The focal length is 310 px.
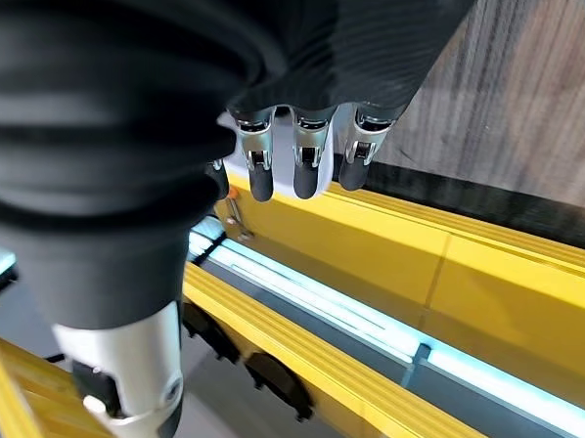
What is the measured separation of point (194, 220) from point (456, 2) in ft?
0.223

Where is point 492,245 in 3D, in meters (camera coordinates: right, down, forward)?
(0.313, 0.043, 0.491)

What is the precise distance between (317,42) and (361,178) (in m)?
0.114

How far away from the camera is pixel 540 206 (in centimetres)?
58.8

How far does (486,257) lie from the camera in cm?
50.8

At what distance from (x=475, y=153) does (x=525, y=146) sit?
0.254 feet

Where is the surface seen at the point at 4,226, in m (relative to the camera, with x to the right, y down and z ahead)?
(-0.045, 0.001, 0.047)

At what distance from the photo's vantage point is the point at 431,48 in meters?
0.077

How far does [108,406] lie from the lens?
0.225 feet

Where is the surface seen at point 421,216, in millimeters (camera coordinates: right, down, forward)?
(225, -4, 549)

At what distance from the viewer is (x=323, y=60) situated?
0.253 feet

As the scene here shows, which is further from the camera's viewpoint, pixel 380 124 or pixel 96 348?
pixel 380 124

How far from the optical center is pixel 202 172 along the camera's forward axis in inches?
2.54

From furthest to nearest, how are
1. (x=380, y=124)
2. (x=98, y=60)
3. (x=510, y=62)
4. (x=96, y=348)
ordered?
(x=510, y=62)
(x=380, y=124)
(x=96, y=348)
(x=98, y=60)

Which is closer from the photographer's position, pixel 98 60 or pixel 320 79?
pixel 98 60

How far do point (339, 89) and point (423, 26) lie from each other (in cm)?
2.5

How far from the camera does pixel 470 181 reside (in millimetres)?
646

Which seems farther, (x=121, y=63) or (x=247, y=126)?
(x=247, y=126)

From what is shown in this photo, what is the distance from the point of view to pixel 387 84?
3.51 inches

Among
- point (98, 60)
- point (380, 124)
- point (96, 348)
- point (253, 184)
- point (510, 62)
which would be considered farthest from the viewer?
point (510, 62)

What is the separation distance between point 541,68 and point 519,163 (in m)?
0.159

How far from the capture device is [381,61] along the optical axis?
7.9 centimetres
